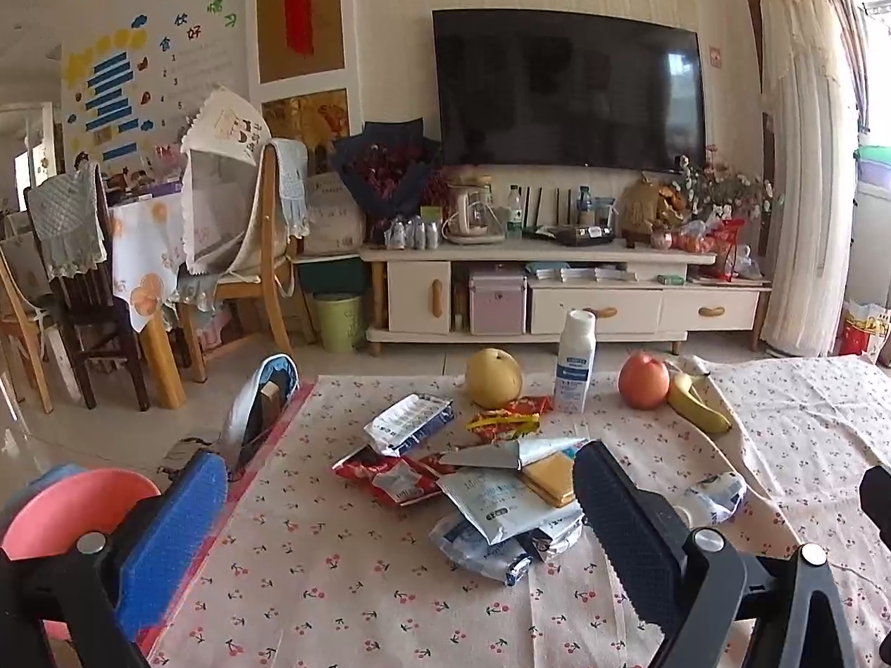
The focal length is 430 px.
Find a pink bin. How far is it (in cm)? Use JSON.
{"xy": [496, 289], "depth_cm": 156.6}
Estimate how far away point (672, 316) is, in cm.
150.8
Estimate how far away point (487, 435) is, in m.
0.480
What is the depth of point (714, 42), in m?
1.278
